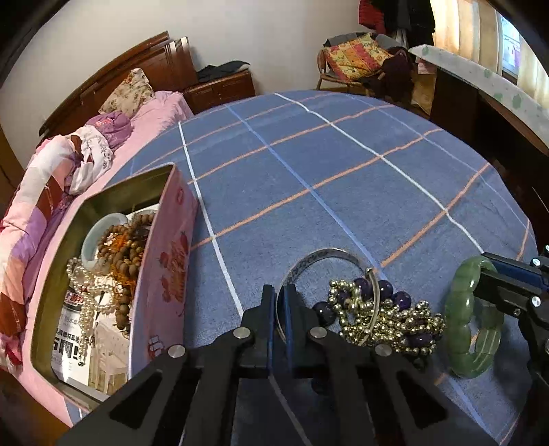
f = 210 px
The point at x=200, y=294 or the point at x=136, y=370: which one is nearer the camera?
[A] the point at x=200, y=294 [B] the point at x=136, y=370
[B] the point at x=136, y=370
Looking from the camera, how much further away is the point at x=170, y=205 than the point at x=419, y=330?
[A] 10.6 centimeters [B] 4.9 centimeters [C] 7.3 centimeters
[B] 4.9 centimeters
What's the distance to the point at x=357, y=326 from the camera position?
[A] 20.8 centimeters [B] 43.6 centimeters [C] 9.9 centimeters
[C] 9.9 centimeters
is the point at x=207, y=332 more distant from the lens than the point at x=317, y=408
[A] No [B] Yes
[B] Yes
